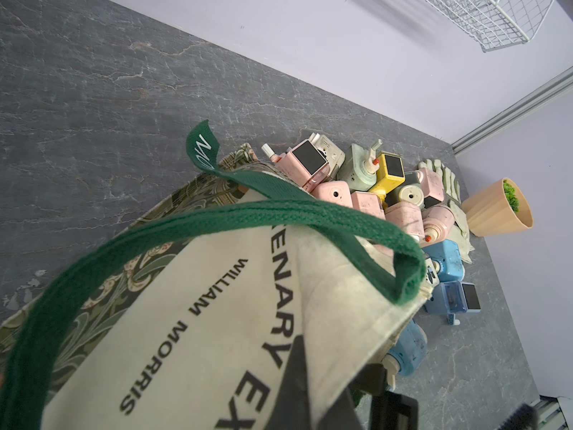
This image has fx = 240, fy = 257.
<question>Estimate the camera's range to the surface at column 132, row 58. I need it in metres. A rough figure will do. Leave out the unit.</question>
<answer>0.39</answer>
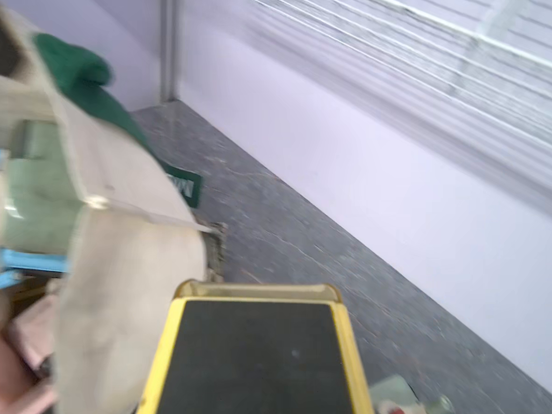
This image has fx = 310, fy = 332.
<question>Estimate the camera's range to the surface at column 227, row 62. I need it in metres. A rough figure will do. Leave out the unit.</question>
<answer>0.62</answer>
